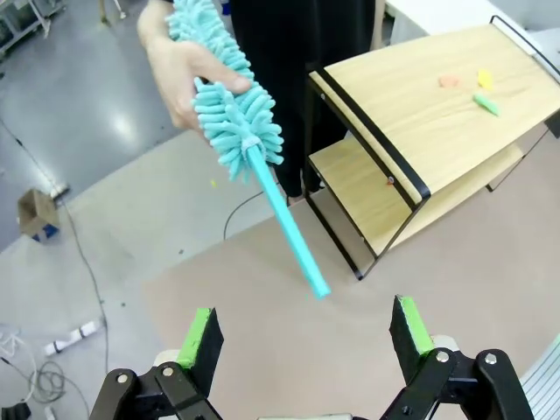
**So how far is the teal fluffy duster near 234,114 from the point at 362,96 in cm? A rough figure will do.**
15 centimeters.

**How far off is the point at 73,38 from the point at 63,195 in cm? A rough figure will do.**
196 centimeters.

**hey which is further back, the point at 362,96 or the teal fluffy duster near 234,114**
The point at 362,96.

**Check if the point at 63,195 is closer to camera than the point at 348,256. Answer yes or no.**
No.

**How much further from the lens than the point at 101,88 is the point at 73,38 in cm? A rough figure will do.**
39 centimeters.

